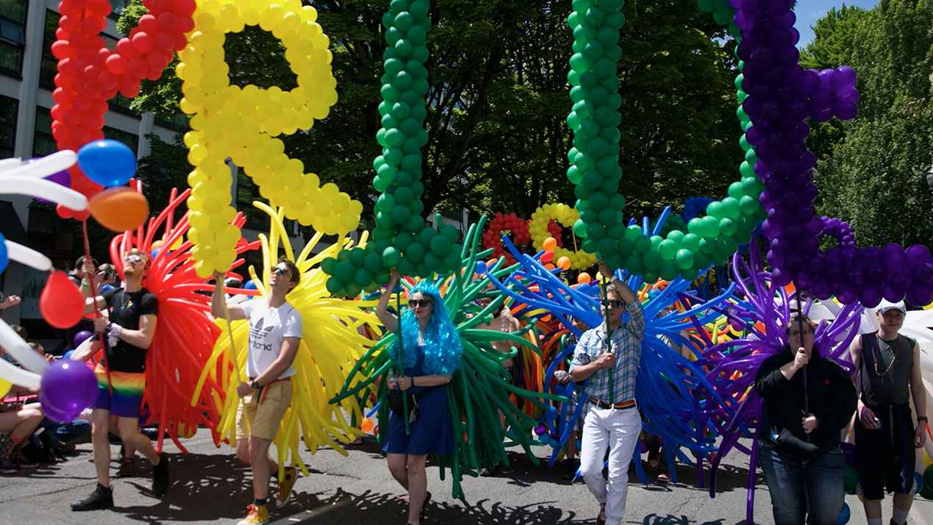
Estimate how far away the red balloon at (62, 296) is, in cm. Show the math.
Endpoints: (61, 271), (61, 329)
True span ≈ 15.8 cm
Span in the image = 329 - 271 = 58 px
Focal length ≈ 840 px
Distance from the camera = focal length · true span / span in the image = 840 · 15.8 / 58 = 228.8 cm
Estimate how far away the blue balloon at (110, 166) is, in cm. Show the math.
Endpoints: (77, 163), (136, 163)
True span ≈ 16.1 cm
Span in the image = 136 - 77 = 59 px
Distance from the camera = focal length · true span / span in the image = 840 · 16.1 / 59 = 229.2 cm
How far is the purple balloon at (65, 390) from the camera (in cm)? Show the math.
Endpoints: (69, 359), (69, 422)
True span ≈ 16.4 cm
Span in the image = 422 - 359 = 63 px
Distance from the camera = focal length · true span / span in the image = 840 · 16.4 / 63 = 218.7 cm
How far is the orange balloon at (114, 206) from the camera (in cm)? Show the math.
Endpoints: (88, 209), (149, 209)
True span ≈ 16.1 cm
Span in the image = 149 - 88 = 61 px
Distance from the camera = focal length · true span / span in the image = 840 · 16.1 / 61 = 221.7 cm
